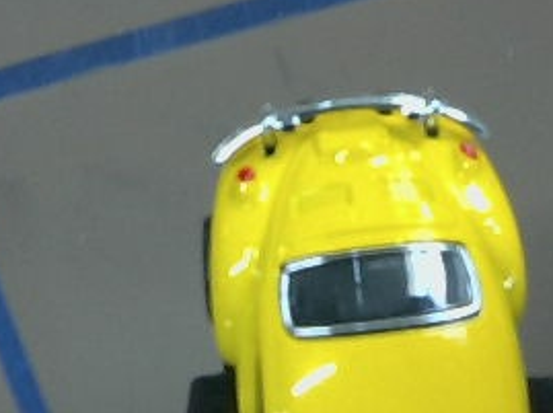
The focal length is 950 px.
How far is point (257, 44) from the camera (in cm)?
31.9
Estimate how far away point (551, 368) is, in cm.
34.5
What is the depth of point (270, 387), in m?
0.13
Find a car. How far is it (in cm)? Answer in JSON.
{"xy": [369, 266], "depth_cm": 12.8}
